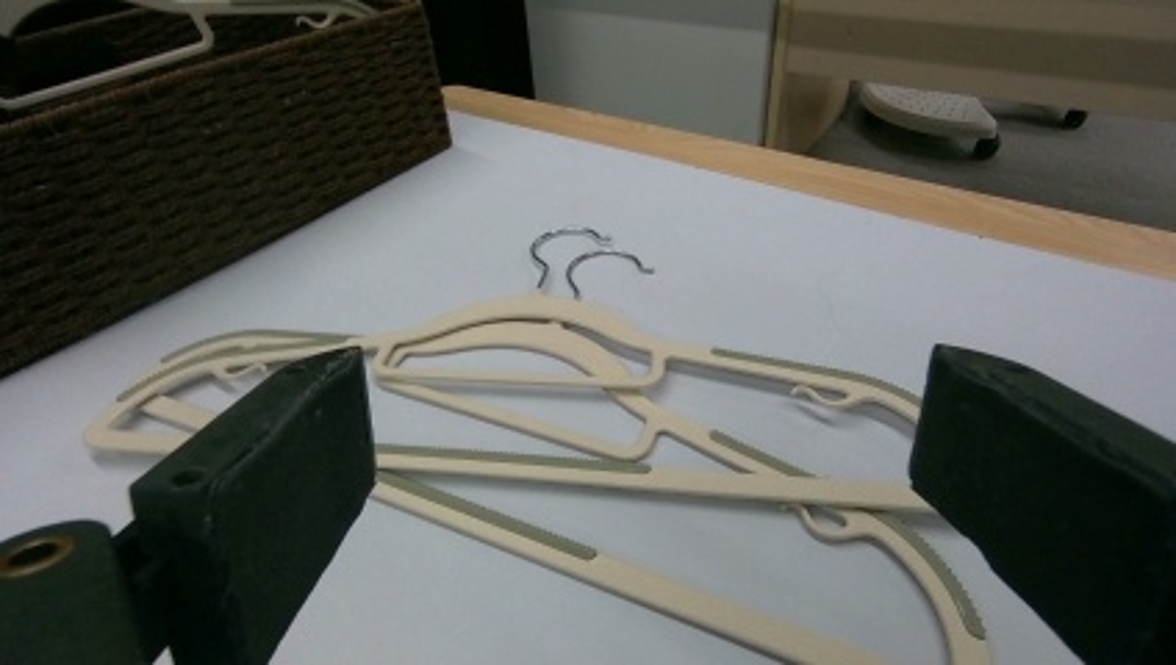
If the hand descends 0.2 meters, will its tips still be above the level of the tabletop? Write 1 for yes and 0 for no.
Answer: 0.
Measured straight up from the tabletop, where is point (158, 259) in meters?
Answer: 0.028
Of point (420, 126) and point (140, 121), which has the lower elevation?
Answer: point (420, 126)
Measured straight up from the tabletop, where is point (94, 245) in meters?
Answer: 0.052
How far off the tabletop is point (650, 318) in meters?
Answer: 0.000
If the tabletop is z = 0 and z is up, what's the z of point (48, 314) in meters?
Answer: 0.027
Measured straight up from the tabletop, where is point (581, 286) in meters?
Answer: 0.000
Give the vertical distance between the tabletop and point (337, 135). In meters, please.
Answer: 0.052
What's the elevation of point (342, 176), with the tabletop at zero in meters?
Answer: 0.023
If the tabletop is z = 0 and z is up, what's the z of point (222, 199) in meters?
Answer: 0.045
